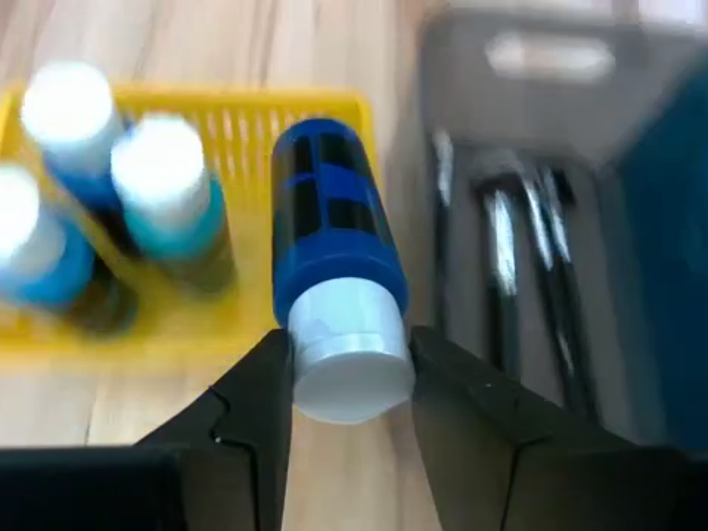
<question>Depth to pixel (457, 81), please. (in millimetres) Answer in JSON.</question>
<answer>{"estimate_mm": 237}</answer>
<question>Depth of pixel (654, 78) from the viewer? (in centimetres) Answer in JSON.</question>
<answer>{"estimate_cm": 23.8}</answer>
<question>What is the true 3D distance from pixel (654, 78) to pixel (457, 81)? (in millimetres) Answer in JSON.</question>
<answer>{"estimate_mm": 92}</answer>
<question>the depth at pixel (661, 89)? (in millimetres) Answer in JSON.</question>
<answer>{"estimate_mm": 243}</answer>
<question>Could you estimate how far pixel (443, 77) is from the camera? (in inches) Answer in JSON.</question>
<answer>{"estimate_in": 9.2}</answer>
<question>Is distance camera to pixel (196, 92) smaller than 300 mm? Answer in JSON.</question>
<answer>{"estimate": true}</answer>
